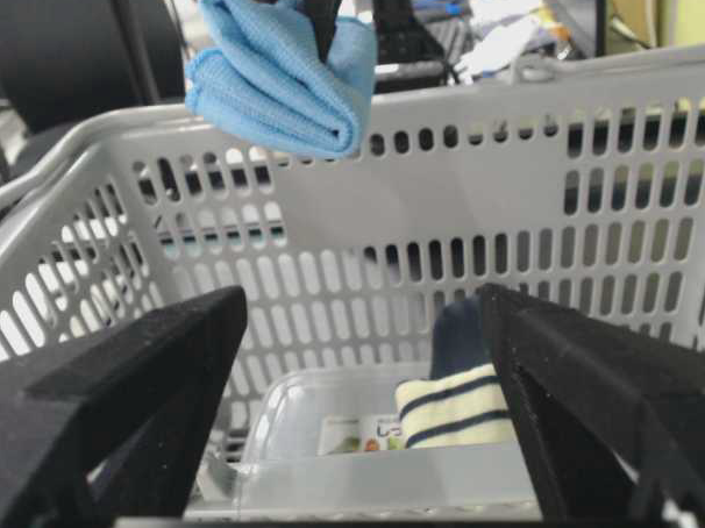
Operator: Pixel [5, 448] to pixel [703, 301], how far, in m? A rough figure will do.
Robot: Around 0.51 m
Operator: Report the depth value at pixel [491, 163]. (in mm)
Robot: Around 471 mm
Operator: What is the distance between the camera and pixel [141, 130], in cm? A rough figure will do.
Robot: Around 47 cm
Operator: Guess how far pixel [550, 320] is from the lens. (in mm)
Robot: Around 125 mm
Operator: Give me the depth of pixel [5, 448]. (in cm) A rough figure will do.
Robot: Around 8 cm
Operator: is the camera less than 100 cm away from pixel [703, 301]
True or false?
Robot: True
